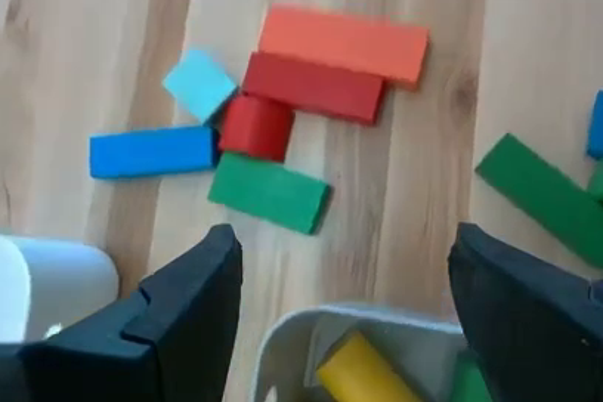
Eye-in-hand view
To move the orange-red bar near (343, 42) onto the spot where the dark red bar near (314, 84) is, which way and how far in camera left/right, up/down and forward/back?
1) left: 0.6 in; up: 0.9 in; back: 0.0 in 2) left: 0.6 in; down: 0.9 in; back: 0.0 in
2

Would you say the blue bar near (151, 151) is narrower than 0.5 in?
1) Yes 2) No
2

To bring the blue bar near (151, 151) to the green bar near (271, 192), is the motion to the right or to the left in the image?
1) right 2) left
1

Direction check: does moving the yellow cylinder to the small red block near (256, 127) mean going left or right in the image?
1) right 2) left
2

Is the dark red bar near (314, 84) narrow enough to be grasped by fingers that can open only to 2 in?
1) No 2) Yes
2

